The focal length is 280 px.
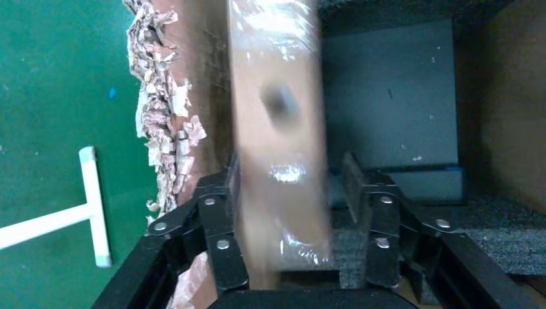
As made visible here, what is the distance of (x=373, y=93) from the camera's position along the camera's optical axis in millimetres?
326

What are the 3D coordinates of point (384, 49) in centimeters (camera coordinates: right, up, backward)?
(12.5, 12.3, -31.6)

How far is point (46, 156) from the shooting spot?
0.425 metres

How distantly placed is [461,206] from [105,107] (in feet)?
1.518

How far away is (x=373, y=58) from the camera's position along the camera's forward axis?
1.050 ft

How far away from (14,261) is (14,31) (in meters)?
0.383

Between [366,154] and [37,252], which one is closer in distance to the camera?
[366,154]

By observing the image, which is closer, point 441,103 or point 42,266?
point 441,103

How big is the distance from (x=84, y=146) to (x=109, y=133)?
0.165ft

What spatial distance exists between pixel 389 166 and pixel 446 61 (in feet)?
0.431

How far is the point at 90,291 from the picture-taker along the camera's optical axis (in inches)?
18.27

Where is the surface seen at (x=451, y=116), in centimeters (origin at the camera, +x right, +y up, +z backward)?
(20.1, 4.7, -31.5)

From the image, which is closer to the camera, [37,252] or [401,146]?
[401,146]

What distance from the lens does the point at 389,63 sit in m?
0.317

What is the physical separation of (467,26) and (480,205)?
0.200 m

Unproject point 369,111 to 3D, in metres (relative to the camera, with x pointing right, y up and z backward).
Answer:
(0.113, 0.055, -0.330)

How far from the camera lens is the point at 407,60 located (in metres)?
0.313

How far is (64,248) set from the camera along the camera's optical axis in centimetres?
45.8

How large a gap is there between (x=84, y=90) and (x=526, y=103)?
530 mm

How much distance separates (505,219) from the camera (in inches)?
10.28

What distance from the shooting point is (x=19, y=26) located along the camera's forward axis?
391 millimetres
